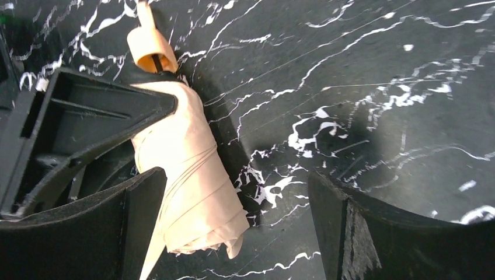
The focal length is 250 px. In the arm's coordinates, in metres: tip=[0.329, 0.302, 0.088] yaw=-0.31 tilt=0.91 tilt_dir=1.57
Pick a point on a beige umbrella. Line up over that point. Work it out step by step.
Beige umbrella: pixel (201, 221)
Spot straight below the gripper: (268, 161)
Offset right in the image ≈ -0.032 m
Offset up in the image ≈ -0.038 m
Image right, in the arm's axes = (cos(yaw), sin(yaw)) = (cos(-0.31), sin(-0.31)) = (0.952, -0.305)
Image up, in the arm's axes = (-sin(yaw), cos(yaw)) = (0.305, 0.952)
Move = offset right · image right + offset up · image up = -0.032 · (0.952, -0.305) + (-0.038) · (0.305, 0.952) = (-0.042, -0.026) m
New position = tip + move = (0.329, 0.302) + (-0.042, -0.026) = (0.287, 0.276) m
Length of the move = √((-0.042)² + (-0.026)²) = 0.049 m
Lined up to begin with (within 0.02 m)? 0.049 ≥ 0.02, so no
